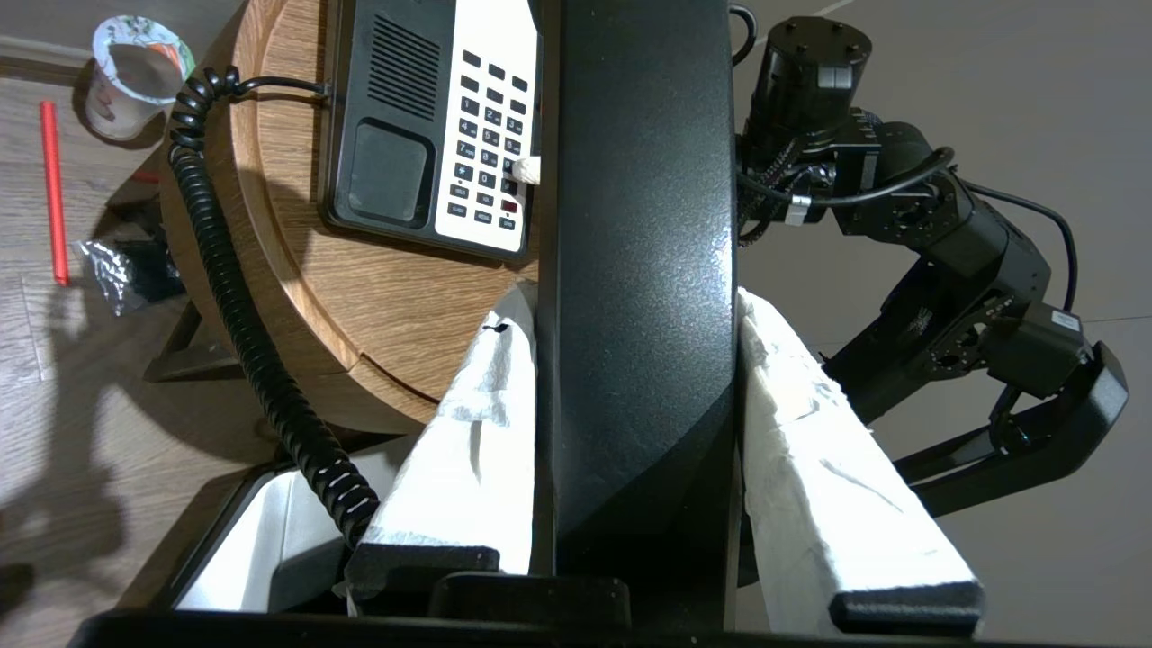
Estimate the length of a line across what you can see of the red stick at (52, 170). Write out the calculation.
Actual size ~ 23.6 cm
Opposite edges: (47, 100), (61, 284)
Apparent size = sqrt((61 - 47)**2 + (284 - 100)**2) = 185 px
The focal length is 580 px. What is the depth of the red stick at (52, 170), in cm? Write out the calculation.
Depth = focal length * actual size / apparent size = 580 * 23.6 / 185 = 74.0 cm
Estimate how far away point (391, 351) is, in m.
0.384
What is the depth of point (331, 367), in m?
0.355
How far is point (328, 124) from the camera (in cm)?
35.4
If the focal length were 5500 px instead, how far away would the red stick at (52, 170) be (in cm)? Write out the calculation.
Depth = focal length * actual size / apparent size = 5500 * 23.6 / 185 = 701.6 cm
